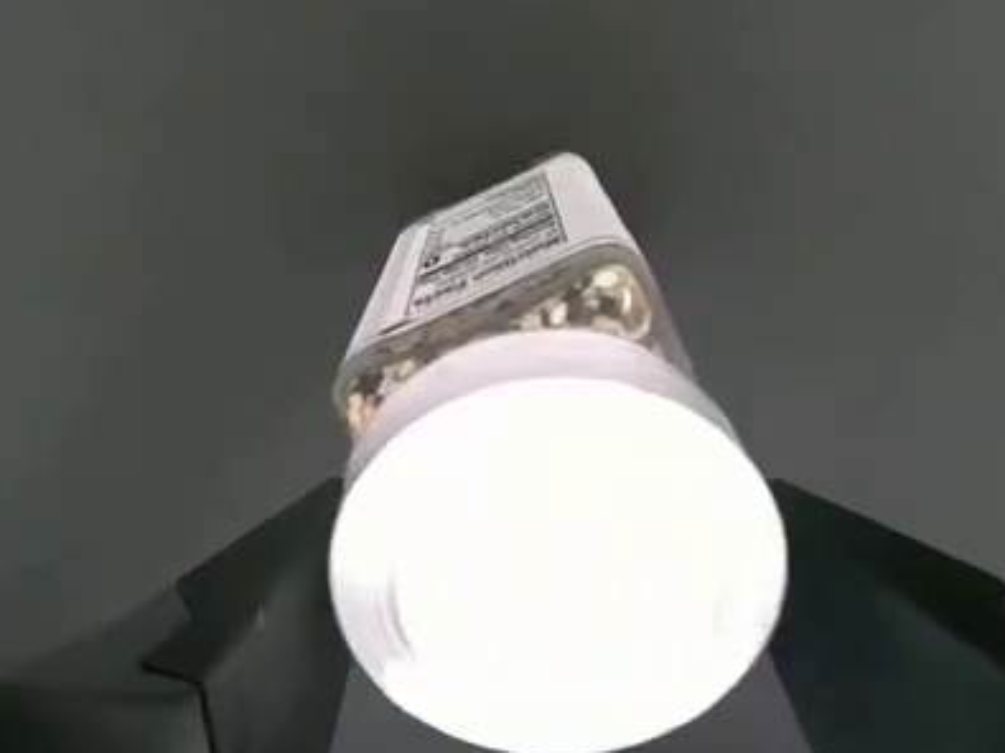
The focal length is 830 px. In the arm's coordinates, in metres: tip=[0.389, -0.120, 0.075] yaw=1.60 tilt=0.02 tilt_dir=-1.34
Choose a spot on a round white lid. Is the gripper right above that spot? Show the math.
Round white lid: at (558, 555)
Spot straight below the gripper: (552, 511)
Offset right in the picture ≈ -0.002 m
Offset up in the picture ≈ 0.012 m (measured parallel to the ground, though from here the point appears below the landing spot)
Picture right, in the arm's axes = (cos(yaw), sin(yaw)) = (cos(1.60), sin(1.60)) = (-0.029, 1.000)
Picture up, in the arm's axes = (-sin(yaw), cos(yaw)) = (-1.000, -0.029)
Move = offset right × picture right + offset up × picture up = -0.002 × (-0.029, 1.000) + 0.012 × (-1.000, -0.029) = (-0.012, -0.002) m
Target = tip + move = (0.389, -0.120) + (-0.012, -0.002) = (0.377, -0.122) m
Distance to move = √((-0.012)² + (-0.002)²) = 0.012 m
Lined up (within 0.02 m)? 0.012 < 0.02, so yes
